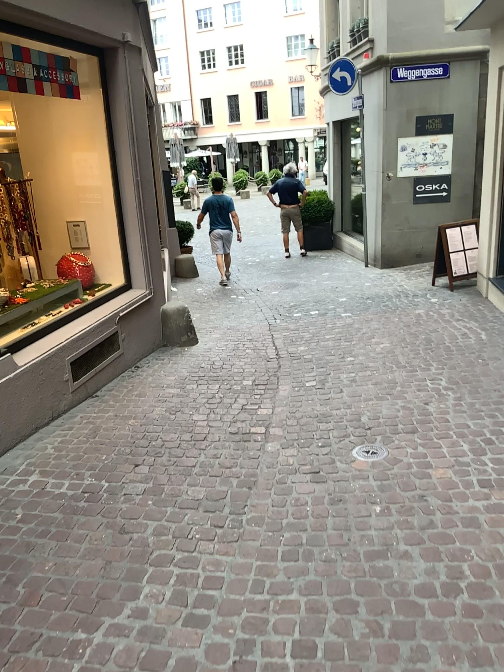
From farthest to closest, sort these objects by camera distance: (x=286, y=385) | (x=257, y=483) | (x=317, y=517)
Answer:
1. (x=286, y=385)
2. (x=257, y=483)
3. (x=317, y=517)

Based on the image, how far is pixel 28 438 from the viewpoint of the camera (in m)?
3.61

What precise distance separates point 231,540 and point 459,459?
140 centimetres

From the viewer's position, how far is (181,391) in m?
4.48

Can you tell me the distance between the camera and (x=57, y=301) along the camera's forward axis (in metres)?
4.60

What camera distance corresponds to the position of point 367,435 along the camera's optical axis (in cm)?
354

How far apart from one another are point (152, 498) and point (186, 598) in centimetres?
77

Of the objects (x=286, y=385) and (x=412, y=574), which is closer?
(x=412, y=574)

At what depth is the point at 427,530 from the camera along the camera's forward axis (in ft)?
8.30

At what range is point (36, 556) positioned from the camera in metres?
2.48

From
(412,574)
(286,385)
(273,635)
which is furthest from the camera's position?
(286,385)

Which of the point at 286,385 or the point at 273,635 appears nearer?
the point at 273,635

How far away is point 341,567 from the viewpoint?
91.9 inches

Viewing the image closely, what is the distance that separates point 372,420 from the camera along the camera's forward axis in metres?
3.77

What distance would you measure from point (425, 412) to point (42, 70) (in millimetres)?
3567

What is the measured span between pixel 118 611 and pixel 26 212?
141 inches

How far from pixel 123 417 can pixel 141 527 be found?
4.54 feet

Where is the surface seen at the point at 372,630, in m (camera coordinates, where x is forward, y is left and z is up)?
(1.99, -0.43, -1.07)

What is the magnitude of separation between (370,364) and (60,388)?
8.21 ft

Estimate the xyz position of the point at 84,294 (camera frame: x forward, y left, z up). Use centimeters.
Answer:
(489, 146, 30)

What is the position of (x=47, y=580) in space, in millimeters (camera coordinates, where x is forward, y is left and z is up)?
(2336, 849, -1049)

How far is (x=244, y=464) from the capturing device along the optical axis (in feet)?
10.7
